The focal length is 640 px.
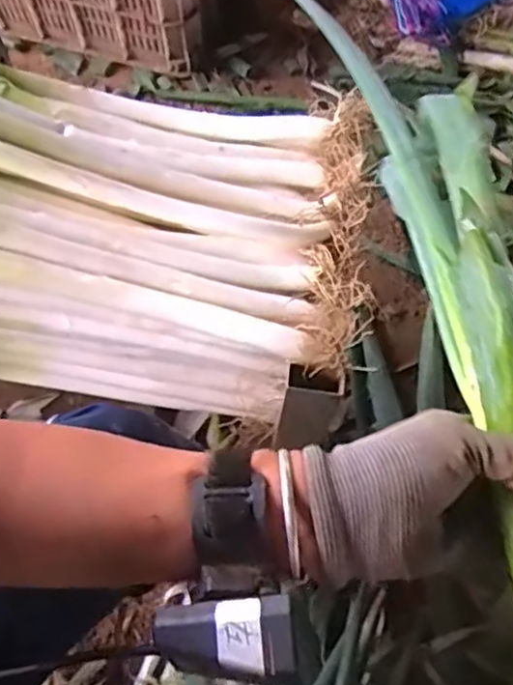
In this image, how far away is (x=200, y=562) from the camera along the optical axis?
1.034 feet

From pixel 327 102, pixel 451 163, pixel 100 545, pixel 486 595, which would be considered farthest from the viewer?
pixel 486 595

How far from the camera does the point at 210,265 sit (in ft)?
1.626

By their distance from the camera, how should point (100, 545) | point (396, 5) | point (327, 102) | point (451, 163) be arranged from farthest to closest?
point (396, 5)
point (327, 102)
point (451, 163)
point (100, 545)

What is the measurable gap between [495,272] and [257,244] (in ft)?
0.705

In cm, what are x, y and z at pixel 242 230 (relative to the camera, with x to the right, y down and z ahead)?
(-1.1, -9.1, 51.1)

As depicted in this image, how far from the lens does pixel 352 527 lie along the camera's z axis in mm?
304

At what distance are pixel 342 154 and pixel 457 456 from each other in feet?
1.055

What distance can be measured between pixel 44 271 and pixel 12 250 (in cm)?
3.0

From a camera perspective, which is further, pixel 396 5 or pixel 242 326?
pixel 396 5

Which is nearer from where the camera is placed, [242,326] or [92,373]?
[242,326]

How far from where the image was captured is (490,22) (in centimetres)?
91.7

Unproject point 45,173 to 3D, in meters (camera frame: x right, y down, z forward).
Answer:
(-0.167, -0.134, 0.487)

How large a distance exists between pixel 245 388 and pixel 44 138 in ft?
0.885

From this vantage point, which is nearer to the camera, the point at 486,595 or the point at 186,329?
the point at 186,329

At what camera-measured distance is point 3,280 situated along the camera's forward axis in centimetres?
46.2

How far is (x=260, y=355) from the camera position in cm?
48.6

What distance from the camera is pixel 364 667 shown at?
0.709 meters

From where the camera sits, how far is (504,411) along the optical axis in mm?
335

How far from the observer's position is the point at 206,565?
0.313 metres

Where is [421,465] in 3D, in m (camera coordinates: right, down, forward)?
(0.073, 0.054, 0.305)

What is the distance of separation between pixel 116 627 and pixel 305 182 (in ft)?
1.714

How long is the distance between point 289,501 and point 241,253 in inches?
9.75
